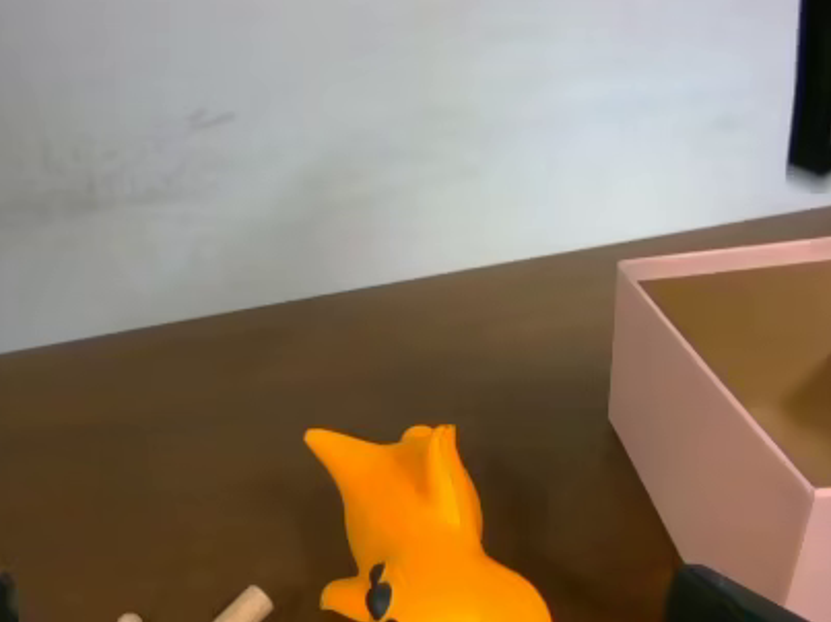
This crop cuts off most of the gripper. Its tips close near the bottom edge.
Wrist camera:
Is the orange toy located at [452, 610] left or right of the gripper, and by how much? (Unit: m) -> Looks like 0.034 meters right.
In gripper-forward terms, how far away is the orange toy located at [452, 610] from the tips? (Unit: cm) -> 9.4 centimeters or so.
